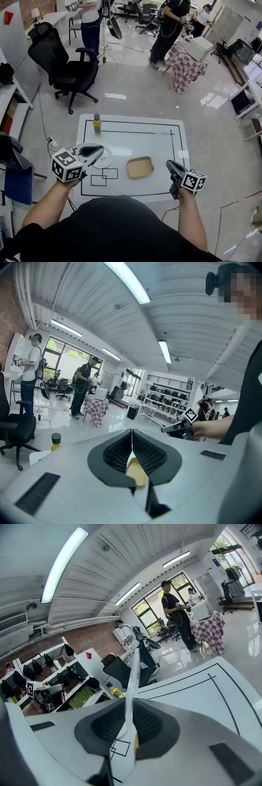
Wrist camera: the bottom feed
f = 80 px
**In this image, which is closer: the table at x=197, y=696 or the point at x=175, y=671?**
It looks like the table at x=197, y=696 is nearer.

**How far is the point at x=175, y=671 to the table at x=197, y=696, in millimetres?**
Best guess: 1714 millimetres.

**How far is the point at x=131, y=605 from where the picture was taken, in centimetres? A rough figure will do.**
It's about 446 centimetres away.

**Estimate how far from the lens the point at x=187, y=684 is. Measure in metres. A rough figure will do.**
Depth: 0.37 metres.

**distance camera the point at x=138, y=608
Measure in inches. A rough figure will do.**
I'd estimate 180 inches.

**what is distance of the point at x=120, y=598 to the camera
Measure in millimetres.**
It's 2797 millimetres away.

